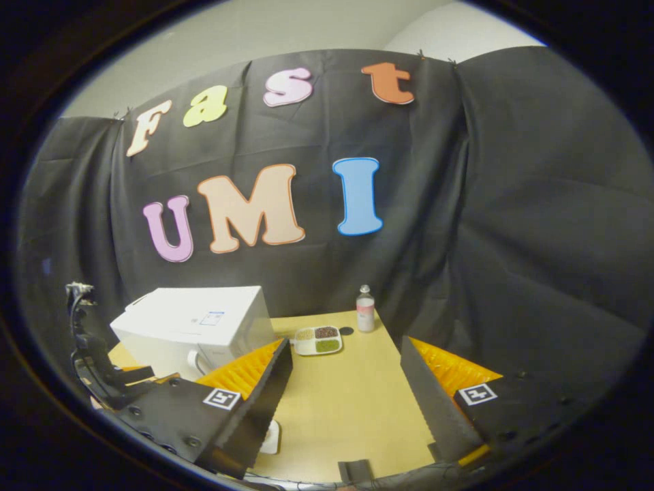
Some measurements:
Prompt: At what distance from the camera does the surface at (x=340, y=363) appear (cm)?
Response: 56.5

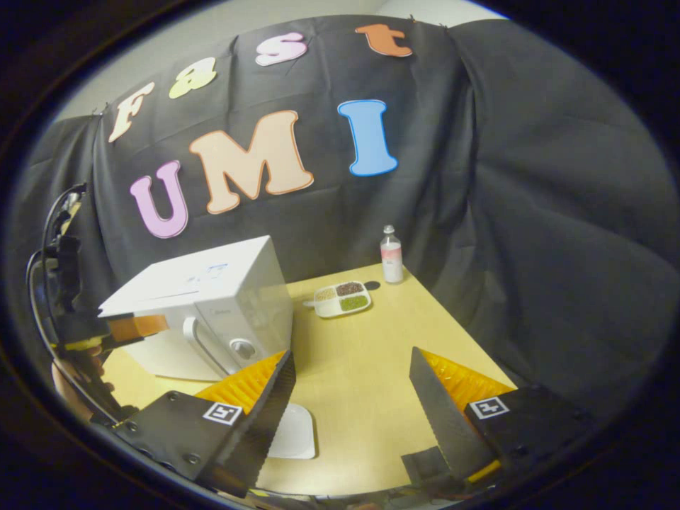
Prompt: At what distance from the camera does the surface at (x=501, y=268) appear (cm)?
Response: 69.4

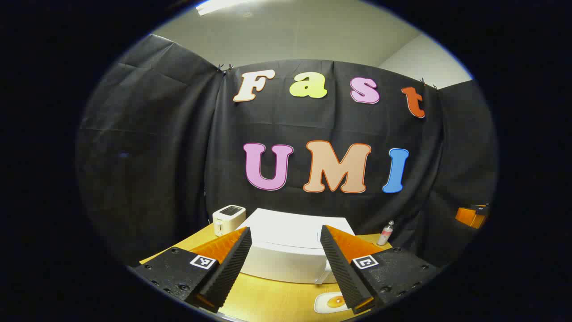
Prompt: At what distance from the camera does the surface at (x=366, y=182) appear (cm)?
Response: 67.2

